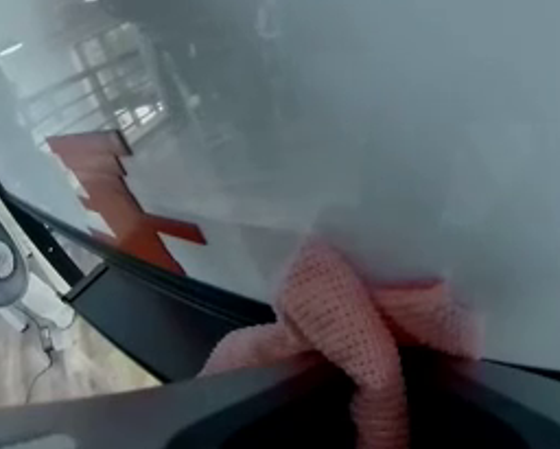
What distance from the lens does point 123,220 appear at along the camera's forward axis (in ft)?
0.604

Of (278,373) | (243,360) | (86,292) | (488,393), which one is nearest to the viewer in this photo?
(488,393)

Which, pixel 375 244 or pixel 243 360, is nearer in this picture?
pixel 375 244

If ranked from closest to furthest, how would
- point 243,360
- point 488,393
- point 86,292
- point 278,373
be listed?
point 488,393 < point 278,373 < point 243,360 < point 86,292

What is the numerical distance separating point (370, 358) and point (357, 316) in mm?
12

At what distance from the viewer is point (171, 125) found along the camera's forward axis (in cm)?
10.5

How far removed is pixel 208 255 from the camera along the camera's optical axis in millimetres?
145

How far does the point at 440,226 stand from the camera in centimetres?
6.8

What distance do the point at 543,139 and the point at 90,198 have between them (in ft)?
0.727

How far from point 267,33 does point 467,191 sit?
0.054m

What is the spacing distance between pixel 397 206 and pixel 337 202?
0.052ft

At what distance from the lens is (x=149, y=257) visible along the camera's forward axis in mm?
195

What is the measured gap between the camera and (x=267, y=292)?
13.6 centimetres

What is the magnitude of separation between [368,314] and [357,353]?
0.012 metres

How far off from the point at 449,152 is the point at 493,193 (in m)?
0.013

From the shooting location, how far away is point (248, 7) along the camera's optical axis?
6.4 centimetres

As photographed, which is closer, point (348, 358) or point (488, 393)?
point (488, 393)

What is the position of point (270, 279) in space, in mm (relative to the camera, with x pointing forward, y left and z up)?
(128, 4, -21)

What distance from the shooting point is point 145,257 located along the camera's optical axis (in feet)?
0.661

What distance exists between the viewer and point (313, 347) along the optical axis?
0.323ft

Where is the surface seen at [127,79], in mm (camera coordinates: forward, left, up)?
(105, 52, 46)

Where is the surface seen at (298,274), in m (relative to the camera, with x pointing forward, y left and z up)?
(0.100, -0.005, -0.015)

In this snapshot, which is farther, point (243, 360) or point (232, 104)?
point (243, 360)
